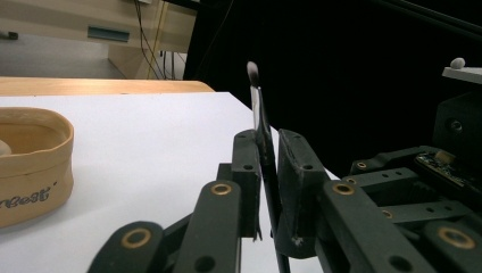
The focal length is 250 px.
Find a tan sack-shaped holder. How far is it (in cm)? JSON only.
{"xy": [35, 129], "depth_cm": 22.5}
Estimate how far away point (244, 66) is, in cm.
150.1
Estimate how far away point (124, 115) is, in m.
0.39
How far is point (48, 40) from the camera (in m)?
1.85
